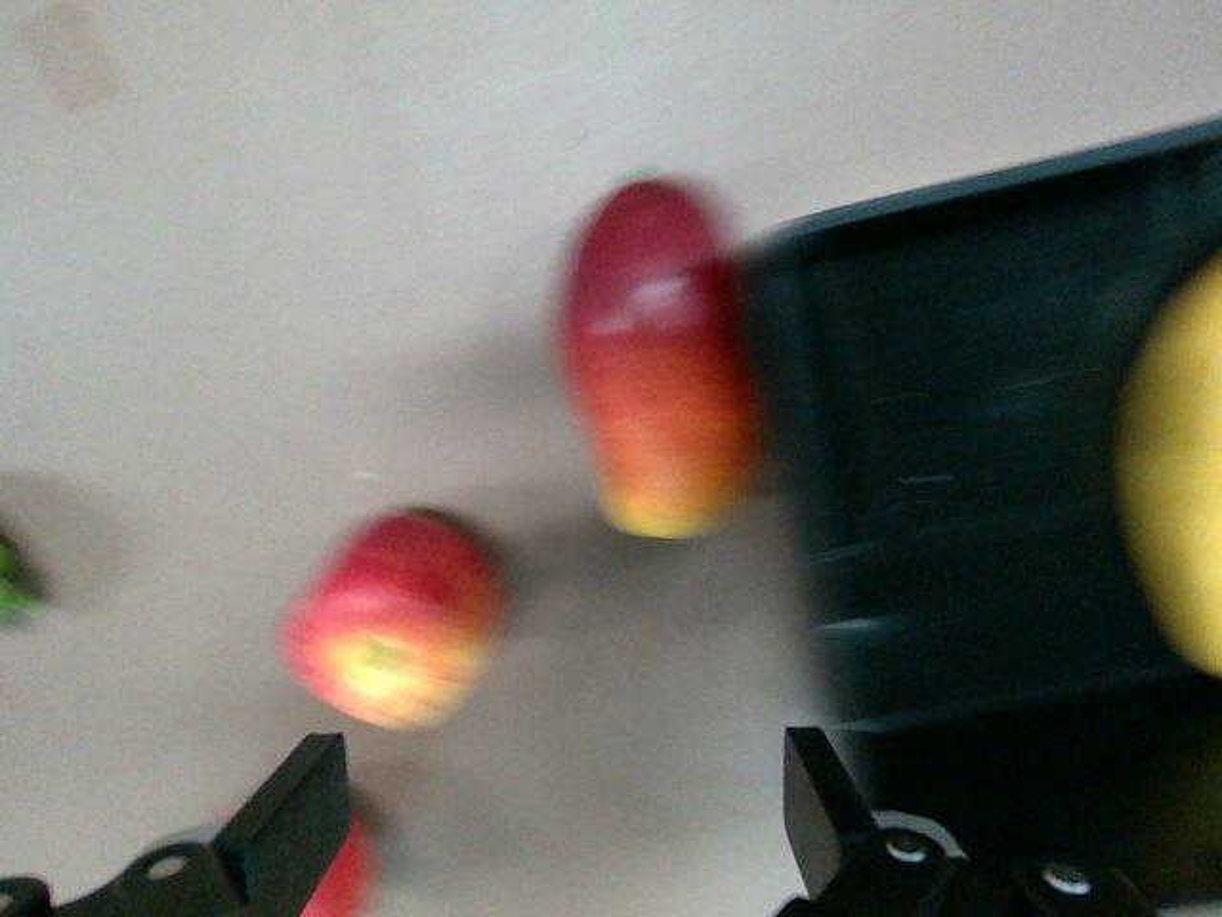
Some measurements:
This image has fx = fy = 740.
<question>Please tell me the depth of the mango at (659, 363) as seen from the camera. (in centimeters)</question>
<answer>Approximately 21.5 cm.</answer>
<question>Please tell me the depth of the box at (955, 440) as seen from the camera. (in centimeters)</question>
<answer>Approximately 28.3 cm.</answer>
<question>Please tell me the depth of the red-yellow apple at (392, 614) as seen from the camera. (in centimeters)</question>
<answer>Approximately 24.3 cm.</answer>
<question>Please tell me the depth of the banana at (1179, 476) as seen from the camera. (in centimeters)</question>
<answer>Approximately 26.9 cm.</answer>
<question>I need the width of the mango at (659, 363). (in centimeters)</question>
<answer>Around 5.7 cm across.</answer>
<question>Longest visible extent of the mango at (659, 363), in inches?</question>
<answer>Roughly 4.4 in.</answer>
